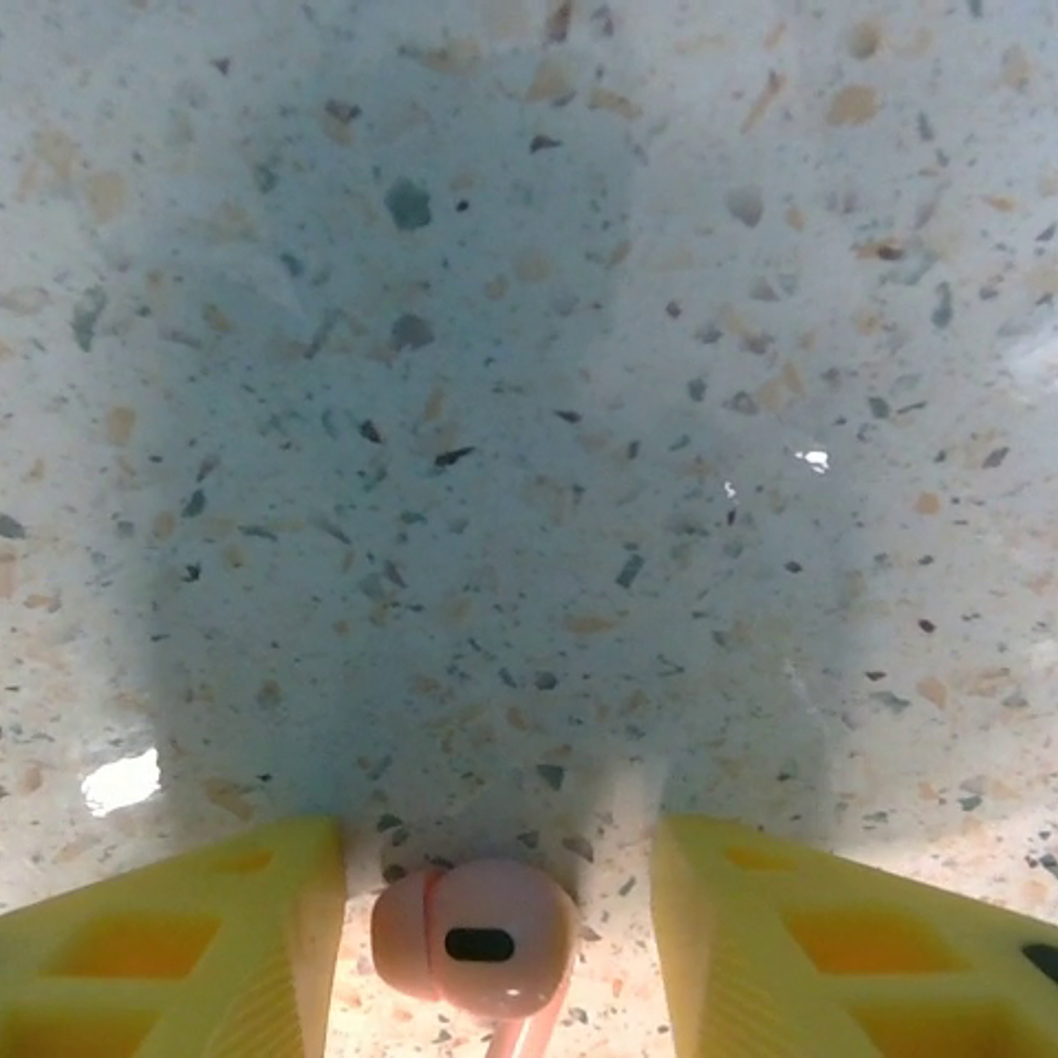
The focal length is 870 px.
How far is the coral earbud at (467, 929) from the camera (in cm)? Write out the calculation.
Real size ≈ 2.0 cm
Endpoints: (399, 881), (562, 997)
Size in the image = √((562 − 399)² + (997 − 881)²) = 200 px
Depth = focal length × real size ÷ size in the image = 870 × 2.0 ÷ 200 = 8.7 cm
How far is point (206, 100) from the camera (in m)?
0.067
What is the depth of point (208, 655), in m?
0.084
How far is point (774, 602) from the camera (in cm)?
8.5
